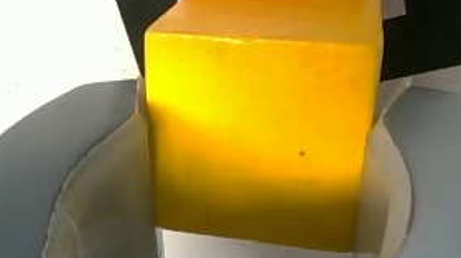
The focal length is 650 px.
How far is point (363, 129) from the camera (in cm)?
10.4
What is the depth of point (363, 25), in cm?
10.9
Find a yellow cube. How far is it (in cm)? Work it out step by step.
Position in the image: (260, 76)
Edges: (148, 112), (370, 123)
Span in the image = sqrt((370 - 148)^2 + (123 - 112)^2) = 222 px
True span ≈ 3.8 cm
Distance = focal length * true span / span in the image = 650 * 3.8 / 222 = 11.1 cm
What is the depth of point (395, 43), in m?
0.18
